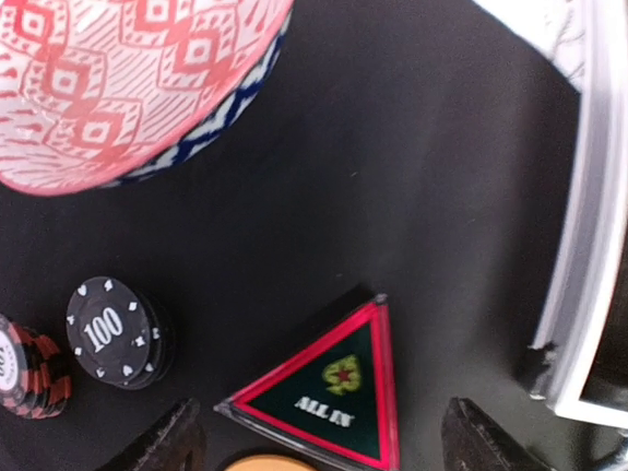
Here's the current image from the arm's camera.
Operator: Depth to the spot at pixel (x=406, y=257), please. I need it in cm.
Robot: That's 12.1 cm.
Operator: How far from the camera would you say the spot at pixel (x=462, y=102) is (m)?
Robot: 0.123 m.
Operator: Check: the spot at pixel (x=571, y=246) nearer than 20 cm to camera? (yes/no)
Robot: yes
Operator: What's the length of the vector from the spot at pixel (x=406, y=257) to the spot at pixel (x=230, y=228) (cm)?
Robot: My estimate is 6.1 cm.
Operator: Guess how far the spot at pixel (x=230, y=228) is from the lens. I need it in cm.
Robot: Somewhere near 12.7 cm.
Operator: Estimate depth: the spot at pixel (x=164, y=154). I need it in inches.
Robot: 3.1 in or so.
